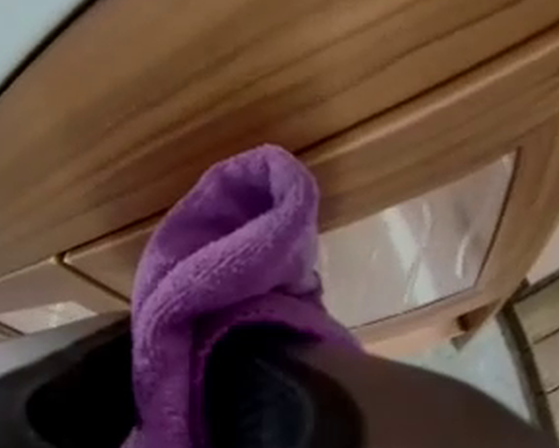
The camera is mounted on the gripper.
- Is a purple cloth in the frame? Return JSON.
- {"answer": true}
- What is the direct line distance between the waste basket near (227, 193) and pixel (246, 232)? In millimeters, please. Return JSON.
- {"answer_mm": null}
